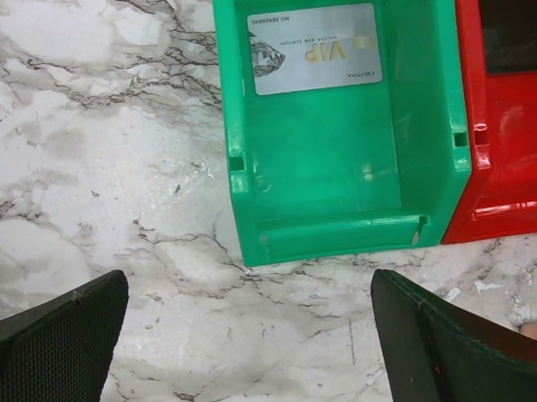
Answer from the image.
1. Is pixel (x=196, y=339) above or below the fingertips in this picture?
Below
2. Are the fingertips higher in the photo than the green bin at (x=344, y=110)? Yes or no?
No
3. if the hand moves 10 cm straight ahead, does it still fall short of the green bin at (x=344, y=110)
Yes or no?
Yes
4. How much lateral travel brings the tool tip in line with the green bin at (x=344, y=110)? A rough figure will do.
6 cm to the right
